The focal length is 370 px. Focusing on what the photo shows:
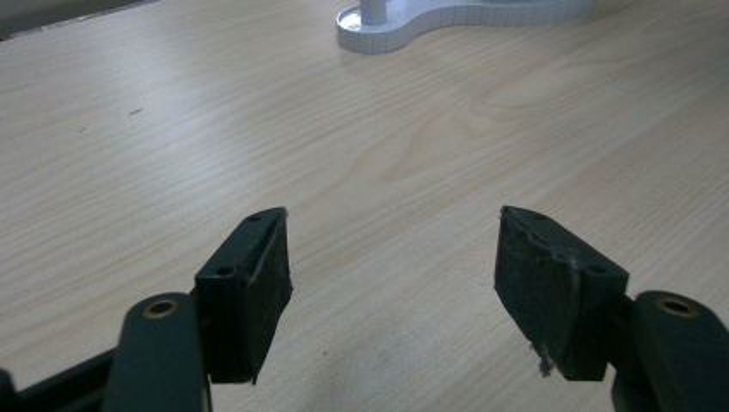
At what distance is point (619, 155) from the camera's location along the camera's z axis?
0.188 metres

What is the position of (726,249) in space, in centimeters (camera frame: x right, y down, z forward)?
(14.5, 1.7, 14.9)

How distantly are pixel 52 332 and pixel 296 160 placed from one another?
12.4cm

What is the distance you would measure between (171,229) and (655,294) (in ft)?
0.580

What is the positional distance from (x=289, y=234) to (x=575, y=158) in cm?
14.6

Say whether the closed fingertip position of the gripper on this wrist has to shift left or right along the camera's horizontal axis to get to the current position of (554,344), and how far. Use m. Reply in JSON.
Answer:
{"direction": "right", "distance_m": 0.029}

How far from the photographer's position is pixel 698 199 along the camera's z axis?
16.6 centimetres

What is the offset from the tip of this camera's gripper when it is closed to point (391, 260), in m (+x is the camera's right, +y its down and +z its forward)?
(0.001, 0.015, 0.041)

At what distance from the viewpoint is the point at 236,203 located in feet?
0.593

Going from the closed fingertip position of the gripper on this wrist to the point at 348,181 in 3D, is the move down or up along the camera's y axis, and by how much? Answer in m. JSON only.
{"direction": "up", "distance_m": 0.020}

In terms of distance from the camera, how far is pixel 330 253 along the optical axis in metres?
0.159

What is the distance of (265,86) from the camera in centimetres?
25.0

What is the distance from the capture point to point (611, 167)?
0.601 feet

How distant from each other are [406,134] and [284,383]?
0.457 feet

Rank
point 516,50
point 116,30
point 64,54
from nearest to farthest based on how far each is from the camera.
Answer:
1. point 516,50
2. point 64,54
3. point 116,30

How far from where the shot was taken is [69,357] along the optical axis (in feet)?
0.440

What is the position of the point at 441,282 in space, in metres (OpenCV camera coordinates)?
(0.030, 0.030, 0.146)

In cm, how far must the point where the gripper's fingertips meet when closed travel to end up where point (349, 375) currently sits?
5.3

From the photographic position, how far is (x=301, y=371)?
127mm

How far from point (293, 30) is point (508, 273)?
11.22 inches

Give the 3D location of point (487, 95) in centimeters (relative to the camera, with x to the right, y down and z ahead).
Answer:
(7.6, -6.9, 23.0)

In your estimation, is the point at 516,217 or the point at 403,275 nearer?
the point at 516,217

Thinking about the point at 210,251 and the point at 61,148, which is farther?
the point at 61,148

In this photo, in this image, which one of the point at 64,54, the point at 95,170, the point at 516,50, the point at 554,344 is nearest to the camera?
the point at 554,344

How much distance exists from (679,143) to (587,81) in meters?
0.067

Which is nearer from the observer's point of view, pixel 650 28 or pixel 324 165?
pixel 324 165

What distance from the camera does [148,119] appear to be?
233mm
